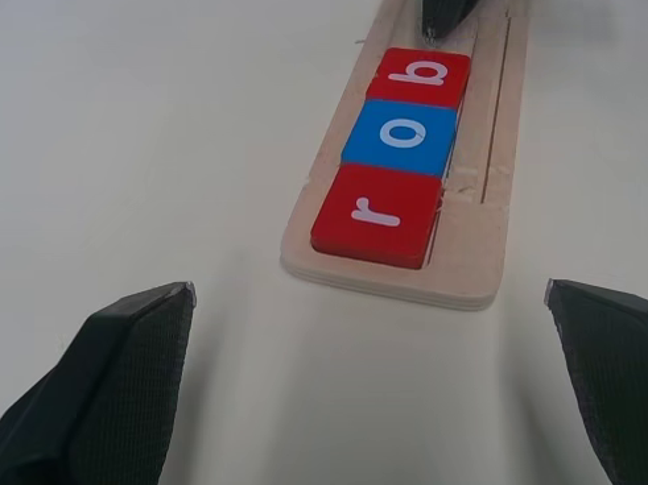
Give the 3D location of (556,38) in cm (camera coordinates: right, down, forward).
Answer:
(9.1, -8.0, 20.2)

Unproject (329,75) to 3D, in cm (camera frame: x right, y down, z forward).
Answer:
(0.2, -6.4, 19.9)

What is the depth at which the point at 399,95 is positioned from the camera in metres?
0.17

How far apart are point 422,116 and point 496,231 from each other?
4.5 centimetres

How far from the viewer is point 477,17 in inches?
7.95

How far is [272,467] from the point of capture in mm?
114

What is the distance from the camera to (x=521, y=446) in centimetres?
11.1

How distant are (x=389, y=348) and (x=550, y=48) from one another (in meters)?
0.14

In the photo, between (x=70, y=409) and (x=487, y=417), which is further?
(x=487, y=417)

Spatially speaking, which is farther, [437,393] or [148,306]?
[437,393]

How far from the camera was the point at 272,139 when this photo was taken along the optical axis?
180 mm

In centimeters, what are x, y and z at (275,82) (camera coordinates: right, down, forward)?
(-1.9, -6.1, 19.9)

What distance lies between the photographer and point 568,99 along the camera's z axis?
0.18 meters

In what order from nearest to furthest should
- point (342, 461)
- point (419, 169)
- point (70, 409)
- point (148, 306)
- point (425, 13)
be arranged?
point (70, 409), point (148, 306), point (342, 461), point (419, 169), point (425, 13)

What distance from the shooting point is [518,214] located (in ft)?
0.51

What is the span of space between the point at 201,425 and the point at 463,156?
0.345 ft

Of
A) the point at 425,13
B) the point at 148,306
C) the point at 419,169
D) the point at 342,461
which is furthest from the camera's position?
the point at 425,13

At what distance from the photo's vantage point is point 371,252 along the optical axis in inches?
5.17

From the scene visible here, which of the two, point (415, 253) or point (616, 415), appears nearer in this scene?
point (616, 415)

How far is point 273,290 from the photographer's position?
143 millimetres

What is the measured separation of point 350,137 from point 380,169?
0.02 metres

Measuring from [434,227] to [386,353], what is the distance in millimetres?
36
